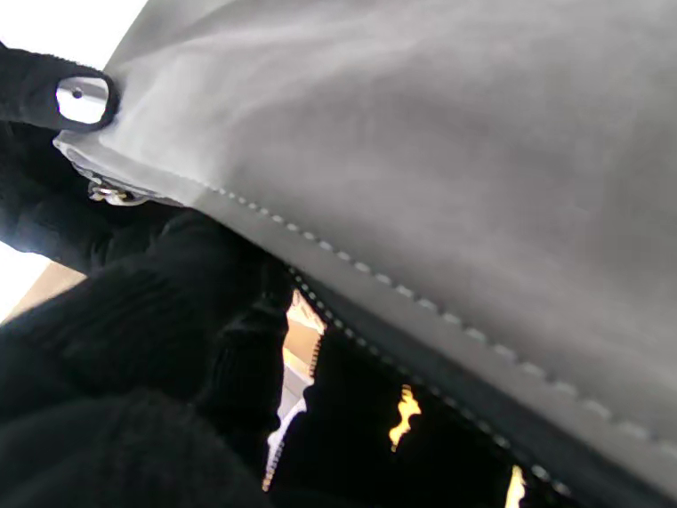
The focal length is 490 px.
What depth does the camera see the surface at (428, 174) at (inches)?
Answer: 3.6 in
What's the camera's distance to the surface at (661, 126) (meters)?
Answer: 0.078 m
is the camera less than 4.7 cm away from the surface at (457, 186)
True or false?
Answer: False
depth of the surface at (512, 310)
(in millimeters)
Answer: 77 mm
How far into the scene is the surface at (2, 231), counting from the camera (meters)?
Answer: 0.177 m
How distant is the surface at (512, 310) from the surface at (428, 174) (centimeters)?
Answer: 2.8 cm
